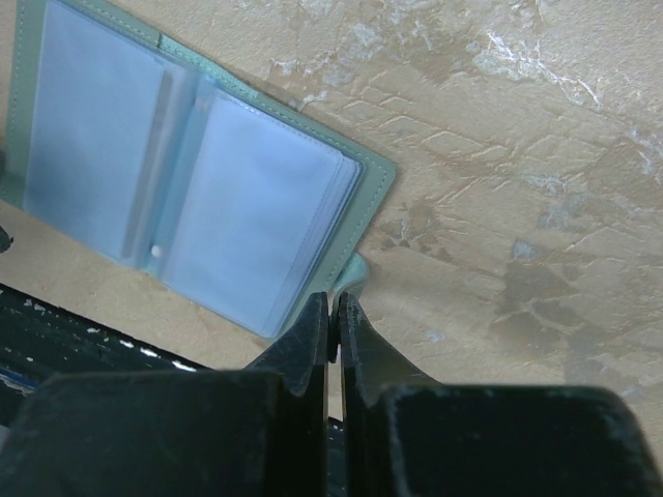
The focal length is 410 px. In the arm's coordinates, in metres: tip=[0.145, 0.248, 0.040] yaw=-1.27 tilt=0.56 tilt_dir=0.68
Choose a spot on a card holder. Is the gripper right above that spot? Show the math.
Card holder: at (152, 157)
Spot straight below the gripper: (350, 274)
Error right in the image ≈ -0.086 m
Error up in the image ≈ 0.047 m
Image right, in the arm's axes = (cos(yaw), sin(yaw)) = (cos(-1.27), sin(-1.27)) = (0.296, -0.955)
Image up, in the arm's axes = (-sin(yaw), cos(yaw)) = (0.955, 0.296)
Move = error right × image right + error up × image up = -0.086 × (0.296, -0.955) + 0.047 × (0.955, 0.296) = (0.019, 0.096) m
Target = tip + move = (0.145, 0.248) + (0.019, 0.096) = (0.164, 0.344) m
Length of the move = √(0.019² + 0.096²) = 0.098 m
Lined up (within 0.02 m)? 0.098 ≥ 0.02, so no
